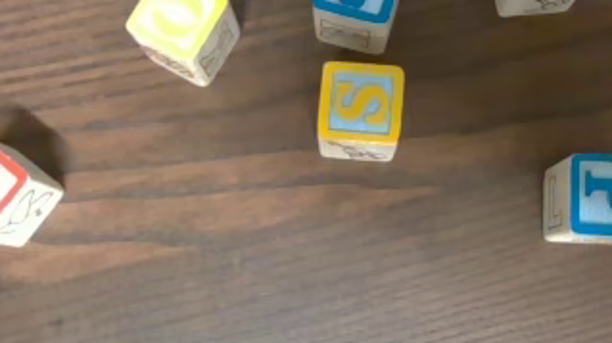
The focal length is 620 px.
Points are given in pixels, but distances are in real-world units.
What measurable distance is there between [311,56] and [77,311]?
0.464 feet

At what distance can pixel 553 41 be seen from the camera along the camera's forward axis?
0.26 meters

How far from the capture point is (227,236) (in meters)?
0.25

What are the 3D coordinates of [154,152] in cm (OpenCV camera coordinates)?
(-6.2, -0.8, 26.1)

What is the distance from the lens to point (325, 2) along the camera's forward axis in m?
0.24

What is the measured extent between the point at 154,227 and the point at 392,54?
0.12 m

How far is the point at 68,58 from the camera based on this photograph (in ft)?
0.89

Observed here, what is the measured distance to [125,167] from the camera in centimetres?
26.1

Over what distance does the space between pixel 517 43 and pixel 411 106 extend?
53 millimetres

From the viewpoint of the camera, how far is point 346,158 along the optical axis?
9.99 inches

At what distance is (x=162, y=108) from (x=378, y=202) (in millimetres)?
98

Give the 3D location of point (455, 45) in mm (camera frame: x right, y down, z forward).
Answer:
(63, -53, 264)

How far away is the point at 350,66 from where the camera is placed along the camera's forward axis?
232 mm

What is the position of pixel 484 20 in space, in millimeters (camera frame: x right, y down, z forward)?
(76, -64, 265)

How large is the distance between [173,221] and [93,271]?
3.8cm

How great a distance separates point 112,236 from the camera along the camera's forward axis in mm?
255

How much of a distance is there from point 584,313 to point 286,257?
0.12 metres

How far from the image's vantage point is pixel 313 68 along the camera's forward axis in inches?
10.43
